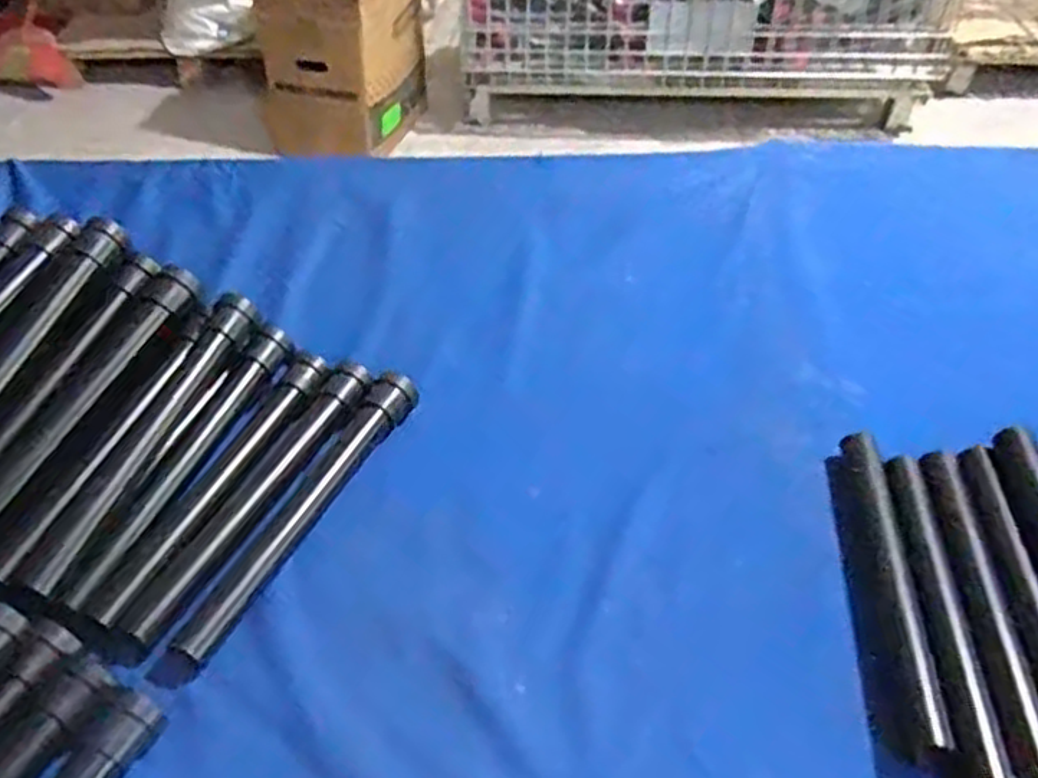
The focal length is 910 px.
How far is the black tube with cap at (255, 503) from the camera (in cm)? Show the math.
Opposite edges: (364, 368), (127, 643)
True size ≈ 24.5 cm
Apparent size = √((364 − 127)² + (643 − 368)²) = 363 px
Distance = focal length × true size ÷ apparent size = 910 × 24.5 ÷ 363 = 61.4 cm
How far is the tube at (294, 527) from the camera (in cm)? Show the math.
Opposite edges: (408, 378), (179, 657)
True size ≈ 23.9 cm
Apparent size = √((408 − 179)² + (657 − 378)²) = 361 px
Distance = focal length × true size ÷ apparent size = 910 × 23.9 ÷ 361 = 60.2 cm
